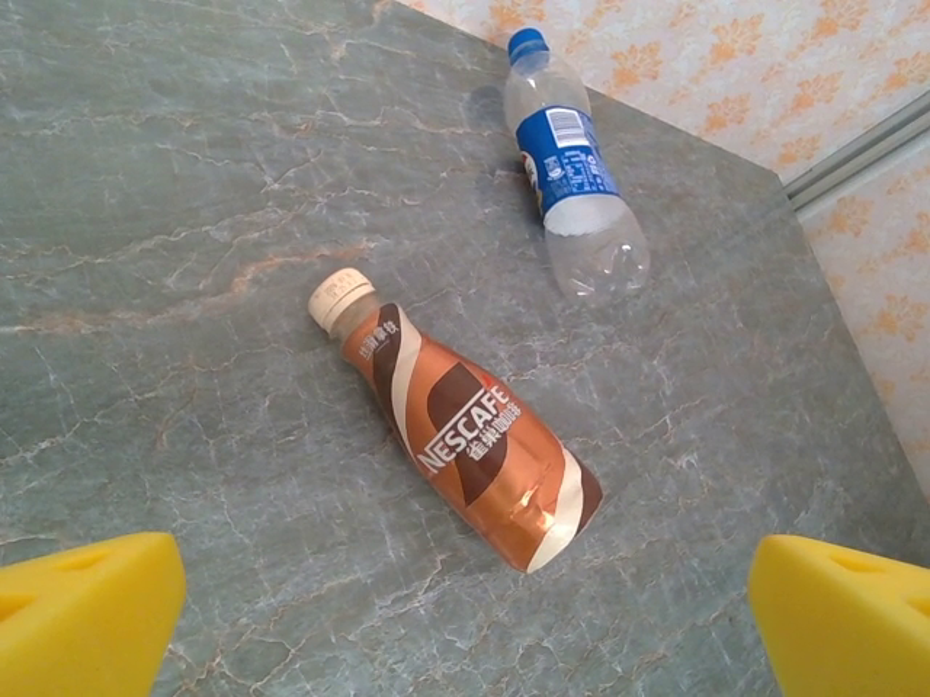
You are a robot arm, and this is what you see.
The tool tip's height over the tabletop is 16.8 cm.
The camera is 25.2 cm above the tabletop.
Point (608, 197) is 5.4 cm above the tabletop.
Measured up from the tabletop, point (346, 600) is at 0.0 cm.
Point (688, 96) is 3.3 cm above the tabletop.
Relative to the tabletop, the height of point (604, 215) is 5.3 cm.
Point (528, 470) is 5.8 cm above the tabletop.
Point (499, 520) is 4.3 cm above the tabletop.
